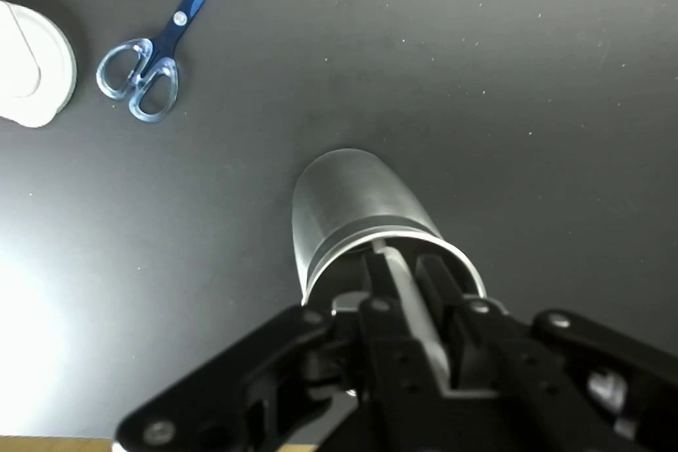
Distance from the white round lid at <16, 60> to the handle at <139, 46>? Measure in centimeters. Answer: 9.4 cm
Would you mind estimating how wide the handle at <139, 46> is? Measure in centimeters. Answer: 3.2 cm
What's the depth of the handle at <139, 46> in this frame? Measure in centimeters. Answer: 38.6 cm
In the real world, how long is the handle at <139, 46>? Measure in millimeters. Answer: 52 mm
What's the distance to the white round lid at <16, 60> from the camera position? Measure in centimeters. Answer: 37.7 cm
